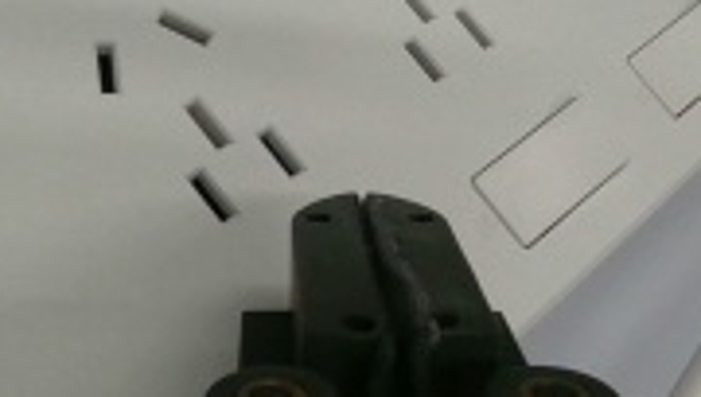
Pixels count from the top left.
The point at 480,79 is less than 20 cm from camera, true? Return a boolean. True
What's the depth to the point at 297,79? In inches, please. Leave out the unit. 5.1
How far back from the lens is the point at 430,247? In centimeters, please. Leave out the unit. 9.4
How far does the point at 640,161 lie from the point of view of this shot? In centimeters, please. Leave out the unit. 14.7
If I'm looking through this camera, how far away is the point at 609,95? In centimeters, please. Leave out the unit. 15.1
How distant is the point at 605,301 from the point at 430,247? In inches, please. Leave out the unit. 3.2
